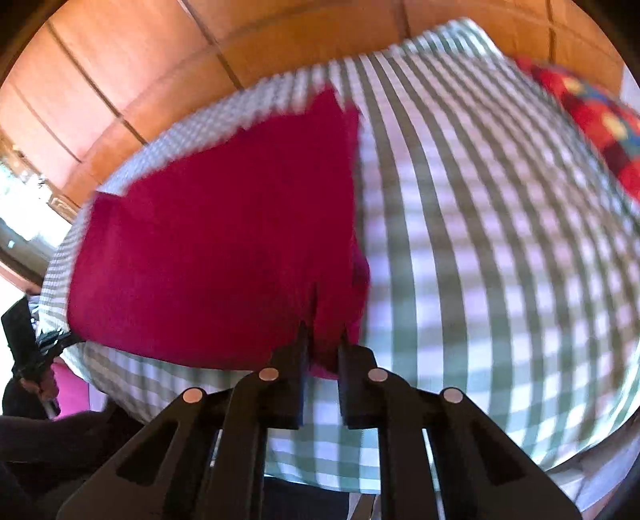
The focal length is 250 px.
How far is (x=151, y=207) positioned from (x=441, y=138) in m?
0.333

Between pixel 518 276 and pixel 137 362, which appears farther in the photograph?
pixel 137 362

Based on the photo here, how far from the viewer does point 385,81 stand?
27.6cm

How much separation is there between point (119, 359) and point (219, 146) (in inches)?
11.56

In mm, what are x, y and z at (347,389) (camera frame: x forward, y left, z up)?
(69, -8, -37)

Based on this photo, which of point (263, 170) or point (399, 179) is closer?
point (399, 179)

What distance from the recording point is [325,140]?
0.683 ft

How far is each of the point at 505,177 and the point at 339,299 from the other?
0.174 m

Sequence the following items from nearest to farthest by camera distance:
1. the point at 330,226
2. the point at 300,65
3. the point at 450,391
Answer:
the point at 450,391 → the point at 330,226 → the point at 300,65

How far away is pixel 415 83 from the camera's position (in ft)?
0.843

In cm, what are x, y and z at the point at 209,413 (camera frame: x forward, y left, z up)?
(6.0, 3.3, -4.4)

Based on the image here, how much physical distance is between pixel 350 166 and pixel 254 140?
12.8 cm

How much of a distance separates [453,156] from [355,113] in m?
0.124

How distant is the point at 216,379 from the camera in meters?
0.156

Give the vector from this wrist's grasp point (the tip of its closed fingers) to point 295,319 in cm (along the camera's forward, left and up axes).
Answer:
(2.2, 1.6, 0.5)

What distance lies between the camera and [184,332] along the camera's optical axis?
0.563 ft

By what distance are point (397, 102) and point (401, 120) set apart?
0.048 m

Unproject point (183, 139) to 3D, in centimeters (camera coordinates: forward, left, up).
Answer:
(40.9, 28.5, 26.8)

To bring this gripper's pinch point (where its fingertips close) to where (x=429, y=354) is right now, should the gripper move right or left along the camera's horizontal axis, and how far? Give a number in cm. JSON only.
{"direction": "right", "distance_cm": 6.1}

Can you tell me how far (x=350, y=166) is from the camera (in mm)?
194

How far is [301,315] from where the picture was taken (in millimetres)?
148

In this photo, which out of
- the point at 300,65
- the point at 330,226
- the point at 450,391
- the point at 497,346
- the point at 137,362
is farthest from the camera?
the point at 300,65

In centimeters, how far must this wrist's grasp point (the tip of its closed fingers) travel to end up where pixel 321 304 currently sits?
1.8

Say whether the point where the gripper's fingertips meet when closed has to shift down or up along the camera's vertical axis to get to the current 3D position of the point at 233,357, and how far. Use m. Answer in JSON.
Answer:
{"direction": "down", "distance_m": 0.023}

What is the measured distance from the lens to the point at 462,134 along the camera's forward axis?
189 millimetres

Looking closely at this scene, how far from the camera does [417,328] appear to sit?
0.440 feet

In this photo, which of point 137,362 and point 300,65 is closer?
point 137,362
